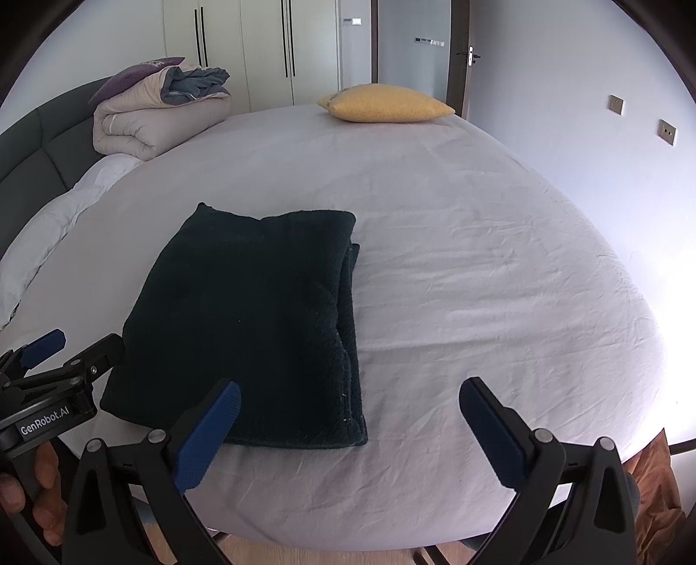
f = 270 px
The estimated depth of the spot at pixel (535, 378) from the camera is 7.6 inches.
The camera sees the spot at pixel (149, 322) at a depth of 7.9 inches.
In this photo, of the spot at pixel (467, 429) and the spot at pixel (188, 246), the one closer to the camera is the spot at pixel (467, 429).
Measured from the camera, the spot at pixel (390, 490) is 6.0 inches away.
